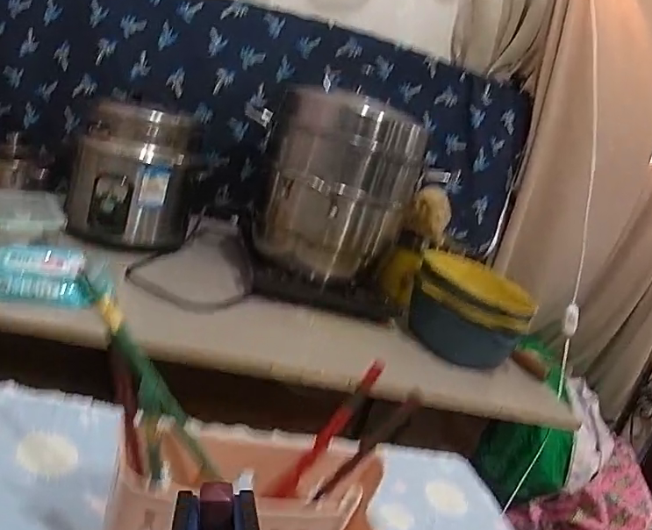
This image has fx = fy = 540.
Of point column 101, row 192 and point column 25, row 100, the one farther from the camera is point column 25, row 100.
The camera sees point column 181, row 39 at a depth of 1070 mm.
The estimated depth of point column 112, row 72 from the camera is 1065 mm.
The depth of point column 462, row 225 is 1251 mm.
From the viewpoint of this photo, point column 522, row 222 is 1260 mm away.
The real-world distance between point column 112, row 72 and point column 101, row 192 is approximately 370 mm.
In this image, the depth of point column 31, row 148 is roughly 1007 mm.
